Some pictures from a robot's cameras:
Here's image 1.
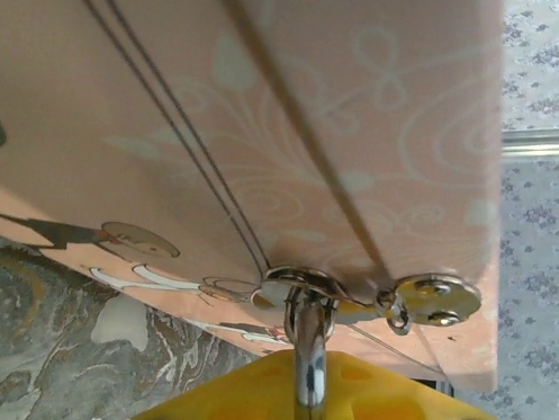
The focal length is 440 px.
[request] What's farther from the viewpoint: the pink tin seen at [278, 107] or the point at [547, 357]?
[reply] The point at [547, 357].
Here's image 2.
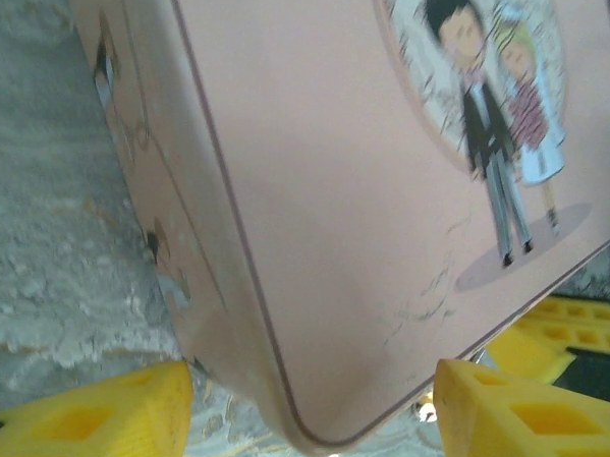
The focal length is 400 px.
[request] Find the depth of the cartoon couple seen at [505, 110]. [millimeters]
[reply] 144 mm.
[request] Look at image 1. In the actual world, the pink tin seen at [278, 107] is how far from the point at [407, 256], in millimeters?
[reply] 33 mm.
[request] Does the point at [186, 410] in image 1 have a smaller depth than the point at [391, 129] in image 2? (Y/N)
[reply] Y.
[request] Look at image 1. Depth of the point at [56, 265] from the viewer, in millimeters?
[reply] 110 mm.
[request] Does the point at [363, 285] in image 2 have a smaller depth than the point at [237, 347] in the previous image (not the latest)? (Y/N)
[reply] Y.
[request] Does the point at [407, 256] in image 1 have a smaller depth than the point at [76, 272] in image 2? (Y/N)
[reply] Y.
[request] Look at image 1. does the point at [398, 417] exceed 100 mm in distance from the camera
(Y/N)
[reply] N.
